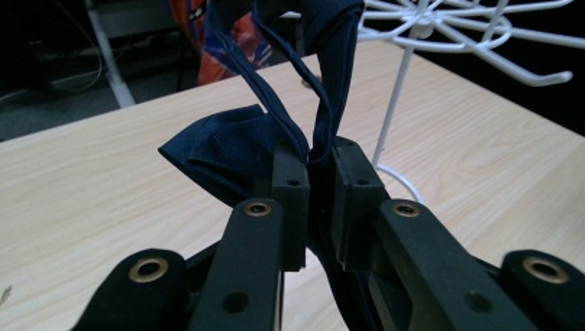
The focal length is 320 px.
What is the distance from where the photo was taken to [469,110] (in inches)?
19.55

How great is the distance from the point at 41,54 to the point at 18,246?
73.58 inches

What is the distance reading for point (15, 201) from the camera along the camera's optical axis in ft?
1.06

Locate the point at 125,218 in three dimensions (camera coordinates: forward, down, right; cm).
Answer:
(31.6, 5.4, -16.8)

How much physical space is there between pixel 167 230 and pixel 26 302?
0.12 metres

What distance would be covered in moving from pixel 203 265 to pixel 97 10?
5.818ft

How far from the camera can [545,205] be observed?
0.36 meters

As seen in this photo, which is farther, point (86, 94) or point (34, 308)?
point (86, 94)

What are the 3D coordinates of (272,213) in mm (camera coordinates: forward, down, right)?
(75, 11, -5)

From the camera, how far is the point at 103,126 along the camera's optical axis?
1.362 feet

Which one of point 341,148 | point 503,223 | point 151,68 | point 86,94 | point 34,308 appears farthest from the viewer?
point 151,68

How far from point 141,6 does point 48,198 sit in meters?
1.54

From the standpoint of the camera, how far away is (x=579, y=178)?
0.40 metres

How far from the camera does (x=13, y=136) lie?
1.32 metres

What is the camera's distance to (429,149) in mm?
420

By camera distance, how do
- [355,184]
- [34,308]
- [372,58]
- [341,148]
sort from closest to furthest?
[355,184] < [341,148] < [34,308] < [372,58]

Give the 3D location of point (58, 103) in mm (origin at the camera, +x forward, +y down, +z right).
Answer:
(1508, -301, -1132)

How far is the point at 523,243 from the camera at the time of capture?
0.32 metres

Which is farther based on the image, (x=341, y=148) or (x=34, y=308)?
(x=34, y=308)

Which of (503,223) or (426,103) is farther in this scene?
(426,103)

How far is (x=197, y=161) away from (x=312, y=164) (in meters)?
0.05

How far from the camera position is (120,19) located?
59.57 inches

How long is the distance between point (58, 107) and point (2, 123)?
0.22m
